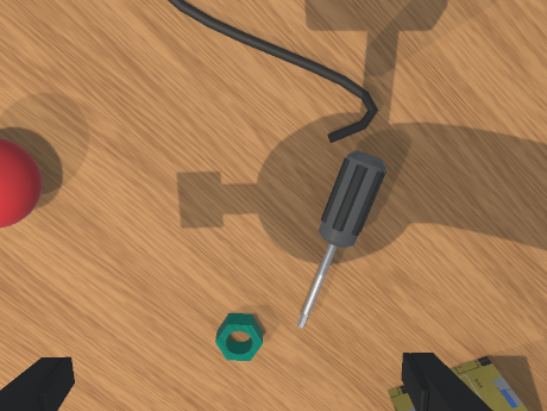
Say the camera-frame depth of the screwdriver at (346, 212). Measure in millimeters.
255 mm

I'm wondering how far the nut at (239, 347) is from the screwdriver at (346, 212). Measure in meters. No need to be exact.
0.12 m

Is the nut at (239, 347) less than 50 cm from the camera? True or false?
true

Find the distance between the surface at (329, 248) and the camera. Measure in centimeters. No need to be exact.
27 cm

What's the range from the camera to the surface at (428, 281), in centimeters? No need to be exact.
30 cm

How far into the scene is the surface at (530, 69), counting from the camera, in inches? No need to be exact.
10 in

